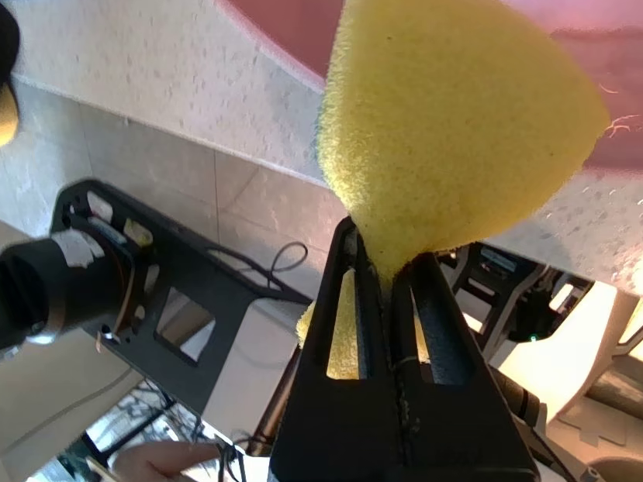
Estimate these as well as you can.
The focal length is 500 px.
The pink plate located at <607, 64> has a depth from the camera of 8 inches.
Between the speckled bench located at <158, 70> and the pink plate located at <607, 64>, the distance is 10 inches.
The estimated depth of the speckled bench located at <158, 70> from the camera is 13 inches.
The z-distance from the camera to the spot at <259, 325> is 16 inches.
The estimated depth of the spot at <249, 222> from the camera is 63 inches.
